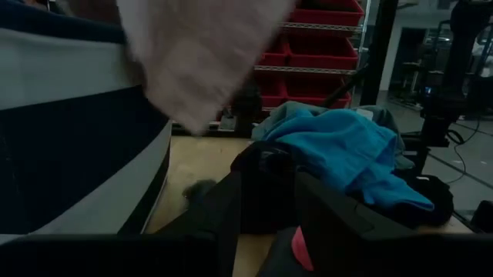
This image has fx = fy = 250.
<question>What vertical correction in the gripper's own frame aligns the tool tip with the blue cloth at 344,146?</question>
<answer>The gripper should go 78 millimetres down.</answer>
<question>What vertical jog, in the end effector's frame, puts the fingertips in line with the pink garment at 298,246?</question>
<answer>Shift 144 millimetres down.</answer>
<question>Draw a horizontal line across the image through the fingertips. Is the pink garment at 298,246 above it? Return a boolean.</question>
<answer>False.</answer>
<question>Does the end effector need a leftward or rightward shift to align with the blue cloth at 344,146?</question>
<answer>Right for the blue cloth at 344,146.</answer>
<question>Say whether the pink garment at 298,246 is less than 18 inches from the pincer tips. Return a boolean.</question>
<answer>true</answer>
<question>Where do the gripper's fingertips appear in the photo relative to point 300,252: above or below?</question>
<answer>In the photo, the gripper's fingertips are above point 300,252.</answer>
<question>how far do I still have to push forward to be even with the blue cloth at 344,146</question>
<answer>About 249 millimetres, forward only.</answer>
